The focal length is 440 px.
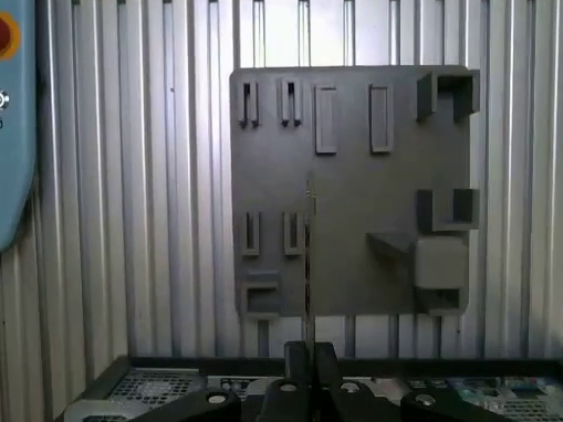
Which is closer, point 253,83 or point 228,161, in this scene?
point 253,83

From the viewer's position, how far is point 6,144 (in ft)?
1.122

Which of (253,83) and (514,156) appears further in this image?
(514,156)

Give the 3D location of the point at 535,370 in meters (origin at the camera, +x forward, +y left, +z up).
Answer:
(0.377, -0.222, -0.140)

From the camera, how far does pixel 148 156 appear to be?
0.385 metres

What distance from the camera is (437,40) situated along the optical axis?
0.388 metres

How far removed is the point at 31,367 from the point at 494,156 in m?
0.459

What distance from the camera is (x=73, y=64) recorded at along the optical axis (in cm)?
38.1

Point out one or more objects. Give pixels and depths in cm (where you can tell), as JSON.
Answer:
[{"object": "tray", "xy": [354, 250], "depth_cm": 38.2}, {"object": "strip", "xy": [309, 271]}]

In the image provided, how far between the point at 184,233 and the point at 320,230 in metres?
0.120

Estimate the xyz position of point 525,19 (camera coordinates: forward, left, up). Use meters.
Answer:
(0.387, -0.216, 0.169)

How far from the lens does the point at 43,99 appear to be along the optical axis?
380 mm

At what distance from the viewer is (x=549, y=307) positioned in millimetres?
393

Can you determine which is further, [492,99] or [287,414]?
[492,99]

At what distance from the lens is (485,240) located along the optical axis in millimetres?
390

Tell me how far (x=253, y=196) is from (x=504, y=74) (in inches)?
9.74

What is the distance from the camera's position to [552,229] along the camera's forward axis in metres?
0.391

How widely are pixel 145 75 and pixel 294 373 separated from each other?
0.337 meters
